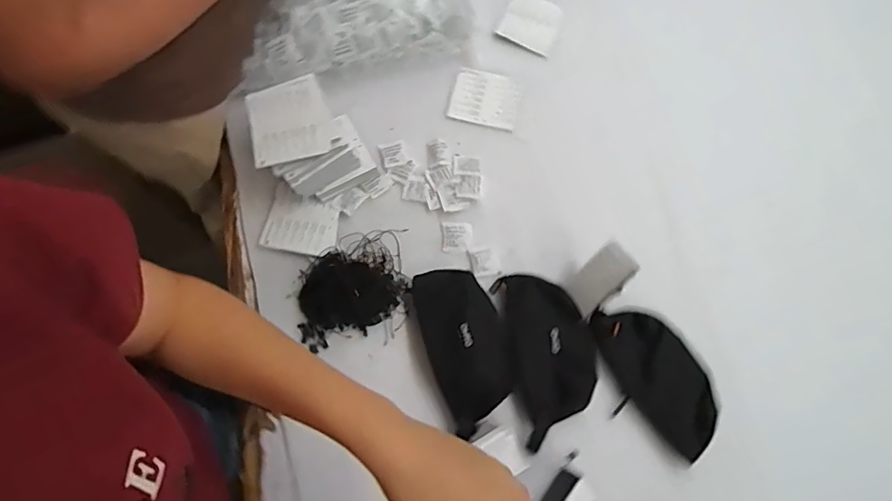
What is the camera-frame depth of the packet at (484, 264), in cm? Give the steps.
Opposite edges: (469, 264), (500, 260)
Real size parallel to the image plane ≈ 4.0 cm
Size in pixels = √((500 − 469)² + (264 − 260)²) = 31 px
Focal length ≈ 510 px
Depth = focal length × real size / size in pixels = 510 × 4.0 / 31 = 65.8 cm
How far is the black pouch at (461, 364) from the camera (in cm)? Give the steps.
Opposite edges: (420, 274), (470, 438)
Real size parallel to the image plane ≈ 21.3 cm
Size in pixels = √((470 − 420)² + (438 − 274)²) = 171 px
Depth = focal length × real size / size in pixels = 510 × 21.3 / 171 = 63.5 cm
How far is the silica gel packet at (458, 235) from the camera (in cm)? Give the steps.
Opposite edges: (442, 237), (472, 237)
Real size parallel to the image plane ≈ 4.1 cm
Size in pixels = 472 − 442 = 30 px
Depth = focal length × real size / size in pixels = 510 × 4.1 / 30 = 69.7 cm
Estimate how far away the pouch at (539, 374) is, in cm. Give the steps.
Opposite edges: (499, 278), (537, 452)
Real size parallel to the image plane ≈ 21.9 cm
Size in pixels = √((537 − 499)² + (452 − 278)²) = 178 px
Depth = focal length × real size / size in pixels = 510 × 21.9 / 178 = 62.7 cm
